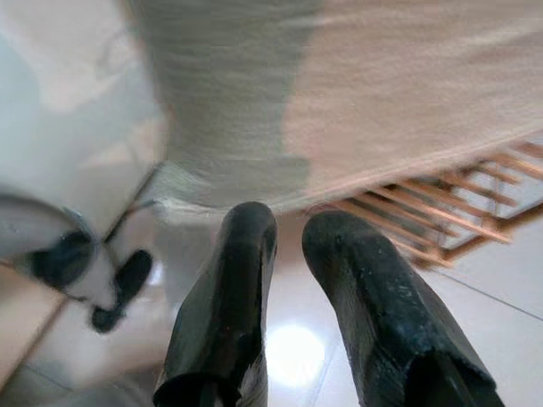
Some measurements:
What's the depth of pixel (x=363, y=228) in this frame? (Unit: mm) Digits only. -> 80
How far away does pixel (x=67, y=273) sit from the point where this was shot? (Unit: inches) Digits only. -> 17.5
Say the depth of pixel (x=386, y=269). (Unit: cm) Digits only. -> 6.7
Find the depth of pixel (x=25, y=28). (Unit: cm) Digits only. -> 39.7
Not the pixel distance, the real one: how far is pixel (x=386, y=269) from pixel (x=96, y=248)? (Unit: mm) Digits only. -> 514
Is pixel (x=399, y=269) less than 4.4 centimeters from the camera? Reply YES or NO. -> NO
